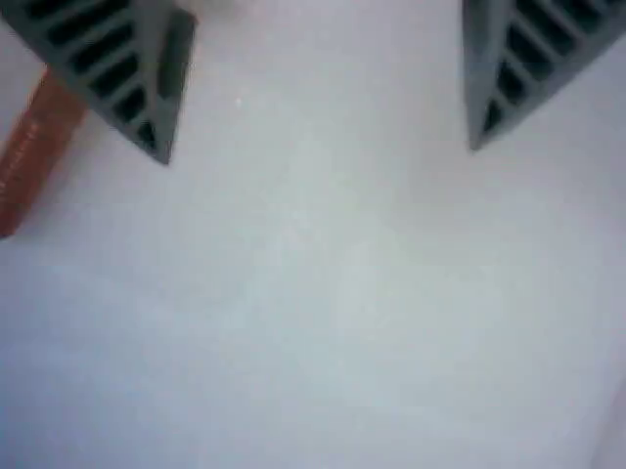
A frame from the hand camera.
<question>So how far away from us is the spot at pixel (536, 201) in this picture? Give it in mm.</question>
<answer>183</answer>
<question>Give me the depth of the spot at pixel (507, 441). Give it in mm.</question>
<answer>176</answer>
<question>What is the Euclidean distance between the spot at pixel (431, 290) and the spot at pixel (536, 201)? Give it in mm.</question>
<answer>56</answer>
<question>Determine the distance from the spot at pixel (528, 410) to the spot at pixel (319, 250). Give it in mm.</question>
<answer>107</answer>
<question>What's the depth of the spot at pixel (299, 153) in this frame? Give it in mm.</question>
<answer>178</answer>
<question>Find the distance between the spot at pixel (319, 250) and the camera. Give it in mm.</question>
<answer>181</answer>
